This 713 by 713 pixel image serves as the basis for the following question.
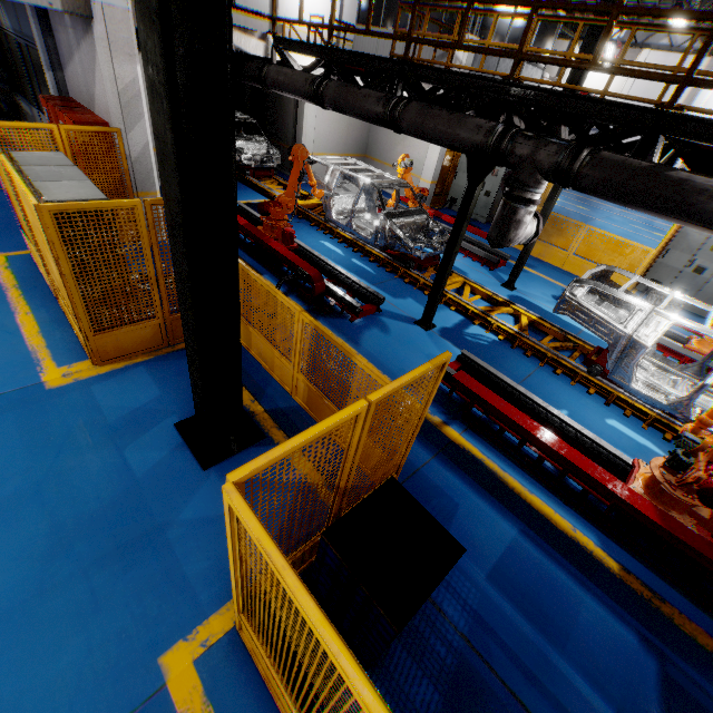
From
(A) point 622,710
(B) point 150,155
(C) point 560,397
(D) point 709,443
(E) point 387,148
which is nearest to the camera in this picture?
(A) point 622,710

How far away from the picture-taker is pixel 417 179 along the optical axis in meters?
14.7

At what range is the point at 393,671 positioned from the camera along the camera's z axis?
307cm

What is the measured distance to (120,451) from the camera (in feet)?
13.7

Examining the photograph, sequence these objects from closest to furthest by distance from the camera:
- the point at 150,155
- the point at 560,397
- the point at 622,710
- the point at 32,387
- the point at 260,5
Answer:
1. the point at 622,710
2. the point at 32,387
3. the point at 560,397
4. the point at 150,155
5. the point at 260,5

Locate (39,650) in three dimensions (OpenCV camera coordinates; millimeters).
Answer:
(-2478, 2295, 2787)

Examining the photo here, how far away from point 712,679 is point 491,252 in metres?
10.1

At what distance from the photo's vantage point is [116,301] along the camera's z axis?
481 cm

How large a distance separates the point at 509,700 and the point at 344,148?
17.1 m

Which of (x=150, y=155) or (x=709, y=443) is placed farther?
(x=150, y=155)

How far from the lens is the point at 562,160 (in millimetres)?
4434

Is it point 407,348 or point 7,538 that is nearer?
point 7,538

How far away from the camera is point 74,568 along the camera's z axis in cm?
323

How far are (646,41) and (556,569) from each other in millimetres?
31264

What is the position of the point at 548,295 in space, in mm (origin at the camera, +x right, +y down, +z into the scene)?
(5424, -1714, 10062)

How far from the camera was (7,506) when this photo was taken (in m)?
3.52

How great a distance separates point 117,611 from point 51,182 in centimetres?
484

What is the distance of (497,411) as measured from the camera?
16.5 ft

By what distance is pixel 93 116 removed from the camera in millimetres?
7512

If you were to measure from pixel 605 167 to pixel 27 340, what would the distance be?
8081mm

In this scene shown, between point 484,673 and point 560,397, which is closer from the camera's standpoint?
point 484,673

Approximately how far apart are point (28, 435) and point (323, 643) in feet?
15.1

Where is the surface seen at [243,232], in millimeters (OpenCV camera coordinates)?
(-2989, -3283, 9422)
